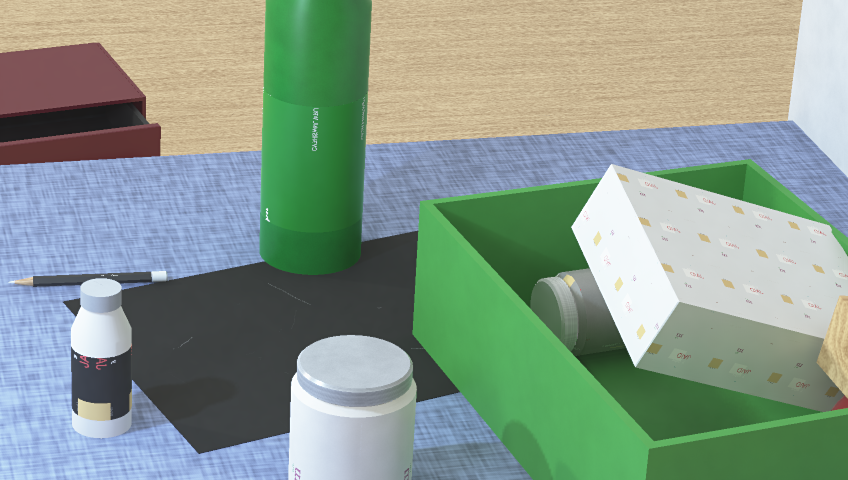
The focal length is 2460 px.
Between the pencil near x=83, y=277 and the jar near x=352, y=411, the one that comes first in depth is the jar.
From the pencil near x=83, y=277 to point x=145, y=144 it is 1.4 m.
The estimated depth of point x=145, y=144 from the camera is 3.4 m.
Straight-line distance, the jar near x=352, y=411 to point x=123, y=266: 0.4 m.
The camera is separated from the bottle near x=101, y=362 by 1.8 m.
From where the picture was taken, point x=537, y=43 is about 5.0 m away.
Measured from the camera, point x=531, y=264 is 2.0 m away.
